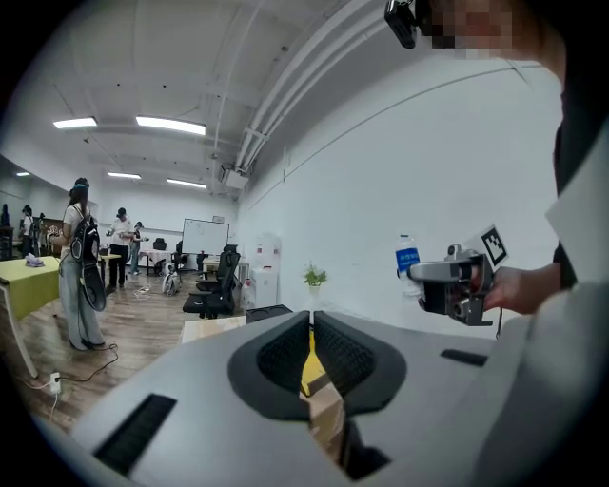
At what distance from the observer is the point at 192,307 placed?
1212 mm

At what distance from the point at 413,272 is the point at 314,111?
2.189 meters

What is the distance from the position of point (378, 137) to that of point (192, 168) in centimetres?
510.0

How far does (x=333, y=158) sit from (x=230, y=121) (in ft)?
8.483

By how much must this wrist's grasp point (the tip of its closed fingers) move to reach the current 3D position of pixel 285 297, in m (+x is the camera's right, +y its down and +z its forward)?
(-0.248, 0.593, 1.528)

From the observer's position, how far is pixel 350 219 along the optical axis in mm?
986

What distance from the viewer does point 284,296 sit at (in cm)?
167.6

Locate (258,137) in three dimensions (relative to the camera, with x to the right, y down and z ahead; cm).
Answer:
(-73.6, -163.2, 185.7)

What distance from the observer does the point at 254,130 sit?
1.627m

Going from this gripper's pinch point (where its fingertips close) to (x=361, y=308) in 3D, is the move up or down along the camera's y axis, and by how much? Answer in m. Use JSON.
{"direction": "down", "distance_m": 0.371}

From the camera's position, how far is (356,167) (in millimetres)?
963

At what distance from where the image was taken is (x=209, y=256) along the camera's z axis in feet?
11.784

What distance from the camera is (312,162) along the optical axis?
1419 millimetres

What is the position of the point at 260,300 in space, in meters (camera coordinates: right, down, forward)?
(-0.552, 0.687, 1.616)

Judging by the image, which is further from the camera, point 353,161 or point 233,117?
point 233,117

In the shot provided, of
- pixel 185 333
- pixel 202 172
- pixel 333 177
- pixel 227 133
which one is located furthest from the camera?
pixel 202 172

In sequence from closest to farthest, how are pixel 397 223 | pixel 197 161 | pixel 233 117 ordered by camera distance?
1. pixel 397 223
2. pixel 233 117
3. pixel 197 161

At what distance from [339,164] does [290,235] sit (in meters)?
0.923

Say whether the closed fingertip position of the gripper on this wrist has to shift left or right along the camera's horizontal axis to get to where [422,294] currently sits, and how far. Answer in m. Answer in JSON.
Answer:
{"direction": "right", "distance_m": 0.177}

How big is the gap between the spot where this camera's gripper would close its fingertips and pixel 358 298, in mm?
891

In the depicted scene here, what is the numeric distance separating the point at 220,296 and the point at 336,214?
5.739 ft

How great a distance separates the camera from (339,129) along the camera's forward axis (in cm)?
111.8

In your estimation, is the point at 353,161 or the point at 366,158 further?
the point at 353,161

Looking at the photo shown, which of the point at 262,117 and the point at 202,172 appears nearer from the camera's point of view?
the point at 262,117

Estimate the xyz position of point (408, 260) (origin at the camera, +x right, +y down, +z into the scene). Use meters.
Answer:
(0.158, 0.026, 0.193)

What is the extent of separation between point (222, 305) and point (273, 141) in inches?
122.84

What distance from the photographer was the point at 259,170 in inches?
127.26
